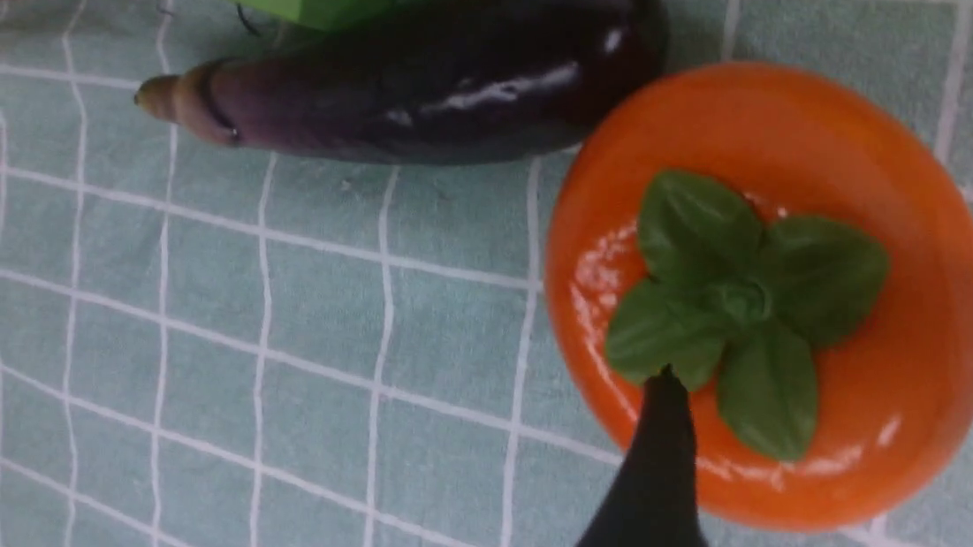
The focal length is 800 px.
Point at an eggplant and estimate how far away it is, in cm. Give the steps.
Location: (442, 71)
Edges: (386, 12), (435, 164)
Span in pixels = √((435 - 386)² + (164 - 12)²) = 160 px
Actual span ≈ 3.9 cm
Distance from the camera = focal length · actual span / span in pixels = 800 · 3.9 / 160 = 19.5 cm
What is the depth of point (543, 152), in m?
0.193
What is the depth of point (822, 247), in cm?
13.2
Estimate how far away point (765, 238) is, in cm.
13.7
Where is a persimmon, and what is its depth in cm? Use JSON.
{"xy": [770, 290], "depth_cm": 13.8}
